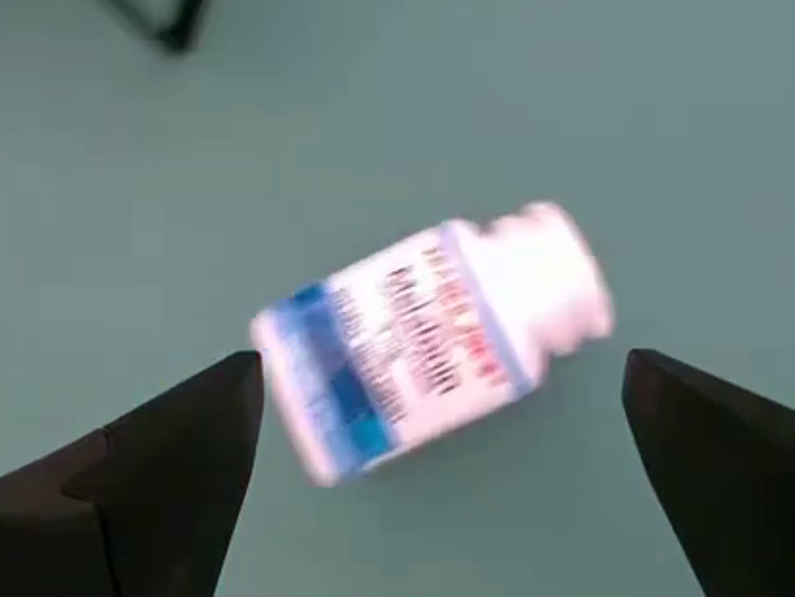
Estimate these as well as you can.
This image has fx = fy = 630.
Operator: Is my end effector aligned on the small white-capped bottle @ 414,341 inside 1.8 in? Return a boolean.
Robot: True
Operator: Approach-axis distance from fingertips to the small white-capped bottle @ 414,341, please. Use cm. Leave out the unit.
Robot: 4.8
